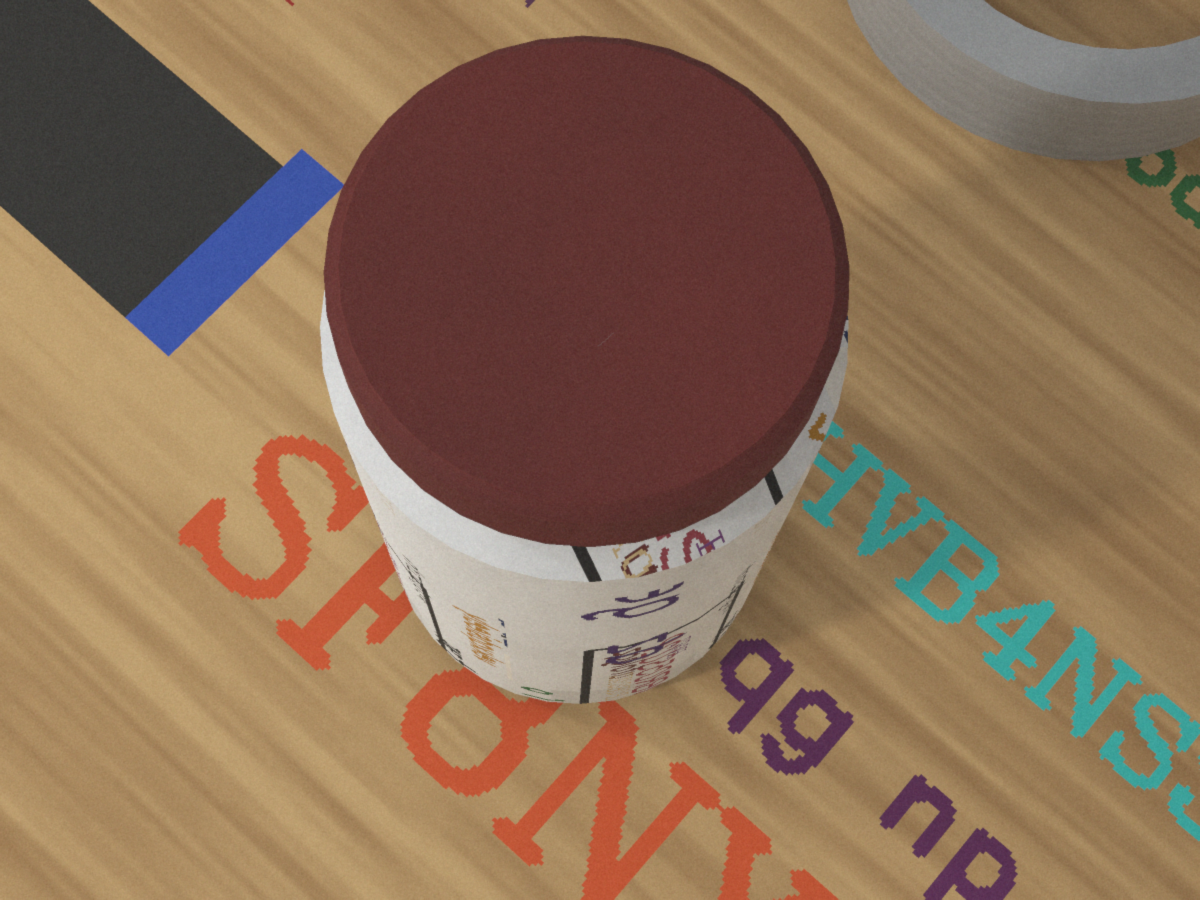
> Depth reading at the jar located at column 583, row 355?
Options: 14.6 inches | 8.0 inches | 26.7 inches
8.0 inches
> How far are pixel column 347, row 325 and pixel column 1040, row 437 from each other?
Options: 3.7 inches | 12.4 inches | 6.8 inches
6.8 inches
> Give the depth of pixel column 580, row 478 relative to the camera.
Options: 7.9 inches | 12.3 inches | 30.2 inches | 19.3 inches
7.9 inches
